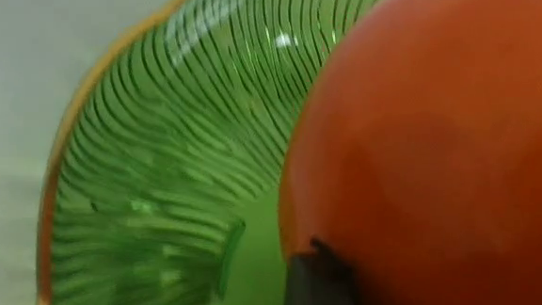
How far away does point 55,232 sit from the point where this was shot? Answer: Maybe 229 millimeters.
Could you work out the distance between point 28,95 and point 121,174? Answer: The distance is about 45 millimeters.
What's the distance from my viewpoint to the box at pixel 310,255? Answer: I can't tell, because I don't see any box.
